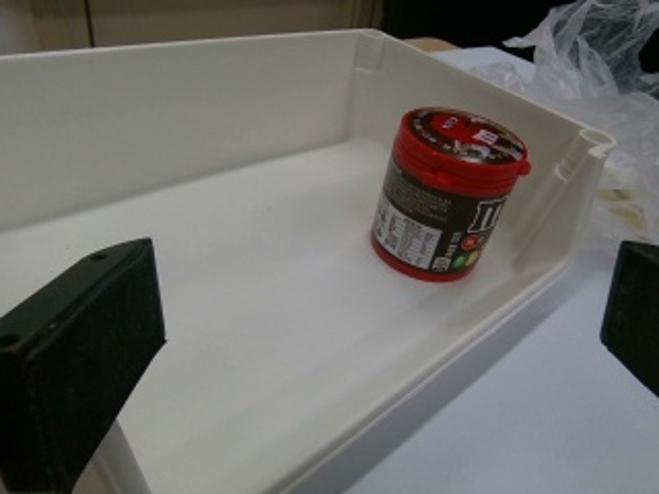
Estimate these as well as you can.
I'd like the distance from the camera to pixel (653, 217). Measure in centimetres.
Depth: 27.5 centimetres.
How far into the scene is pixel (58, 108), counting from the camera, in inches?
8.7 inches, roughly.
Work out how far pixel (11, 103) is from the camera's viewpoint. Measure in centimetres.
Around 20.9 centimetres.
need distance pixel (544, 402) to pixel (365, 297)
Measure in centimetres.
About 9.5 centimetres, straight-line.
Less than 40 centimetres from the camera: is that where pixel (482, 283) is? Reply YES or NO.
YES
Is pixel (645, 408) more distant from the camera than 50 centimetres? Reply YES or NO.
NO
